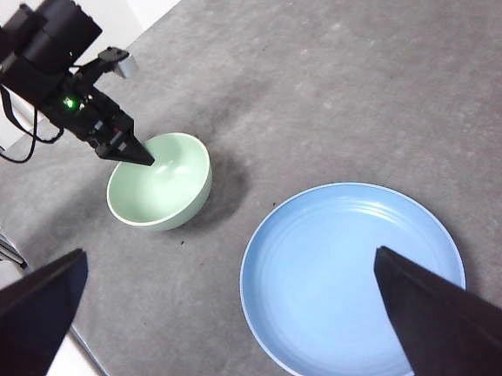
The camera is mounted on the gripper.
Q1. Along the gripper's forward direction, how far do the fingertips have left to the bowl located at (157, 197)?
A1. Measured along the approach axis, the fingertips are short of the bowl located at (157, 197) by 376 millimetres.

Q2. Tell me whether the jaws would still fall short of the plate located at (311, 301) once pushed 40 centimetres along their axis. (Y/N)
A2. N.

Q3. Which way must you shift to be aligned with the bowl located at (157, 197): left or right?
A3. Compared with the jaws, the bowl located at (157, 197) is off to the left.

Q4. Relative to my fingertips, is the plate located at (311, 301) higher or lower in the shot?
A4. In the shot, the plate located at (311, 301) appears lower than the fingertips.

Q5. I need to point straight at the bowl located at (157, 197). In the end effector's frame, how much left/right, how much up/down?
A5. To center the bowl located at (157, 197) on the tool axis, the gripper moves 100 millimetres left and 160 millimetres down.

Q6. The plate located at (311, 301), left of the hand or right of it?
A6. The lateral correction needed for the plate located at (311, 301) is to the right.

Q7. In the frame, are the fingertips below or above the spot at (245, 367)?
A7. In the frame, the fingertips are above the spot at (245, 367).

